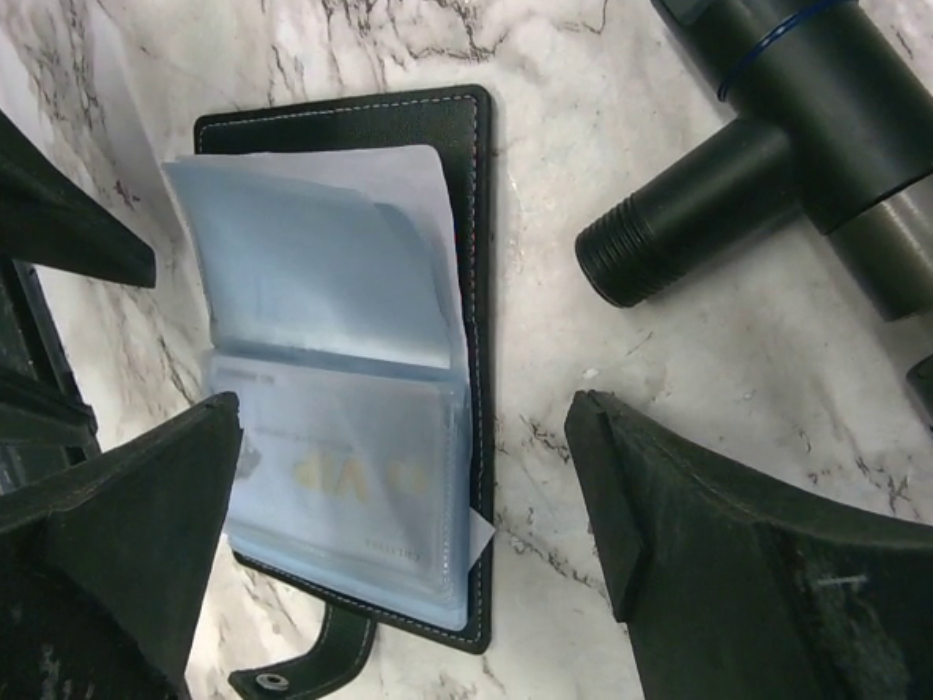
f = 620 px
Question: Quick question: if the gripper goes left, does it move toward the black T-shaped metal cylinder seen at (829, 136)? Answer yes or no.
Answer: No

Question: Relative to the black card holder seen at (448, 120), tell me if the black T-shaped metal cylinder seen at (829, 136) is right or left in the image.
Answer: Right

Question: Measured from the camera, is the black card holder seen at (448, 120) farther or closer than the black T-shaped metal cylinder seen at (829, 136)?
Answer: Farther

